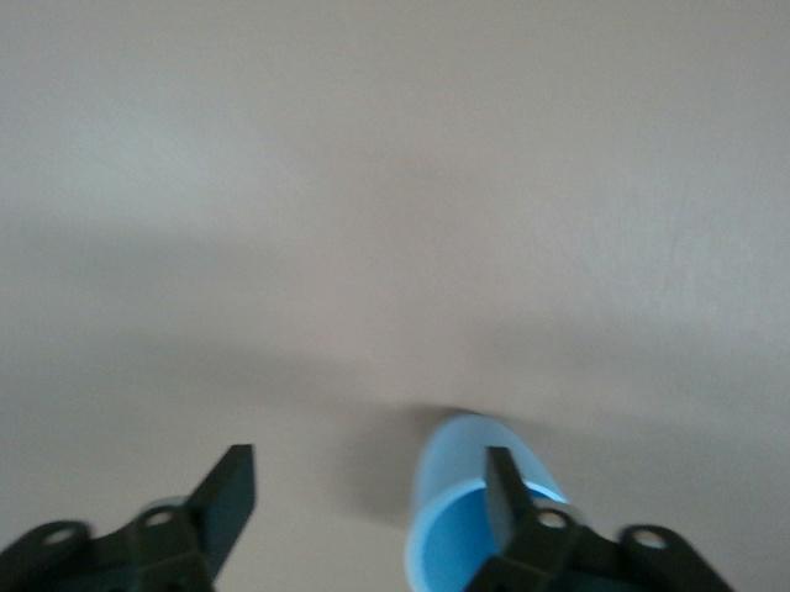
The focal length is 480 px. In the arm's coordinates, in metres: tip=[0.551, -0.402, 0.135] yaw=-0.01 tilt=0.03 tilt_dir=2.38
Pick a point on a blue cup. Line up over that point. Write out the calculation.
Blue cup: pixel (451, 539)
Spot straight below the gripper: (386, 388)
Gap right in the picture ~ 0.034 m
Gap up in the picture ~ -0.060 m
Picture right, in the arm's axes = (cos(yaw), sin(yaw)) = (cos(-0.01), sin(-0.01)) = (1.000, -0.010)
Picture up, in the arm's axes = (-sin(yaw), cos(yaw)) = (0.010, 1.000)
Move = gap right * picture right + gap up * picture up = 0.034 * (1.000, -0.010) + (-0.060) * (0.010, 1.000) = (0.033, -0.060) m
Goal = tip + move = (0.551, -0.402) + (0.033, -0.060) = (0.584, -0.462) m
Distance to move = sqrt(0.033**2 + (-0.060)**2) = 0.068 m
Lined up before the move (within 0.02 m)? 0.068 >= 0.02, so no
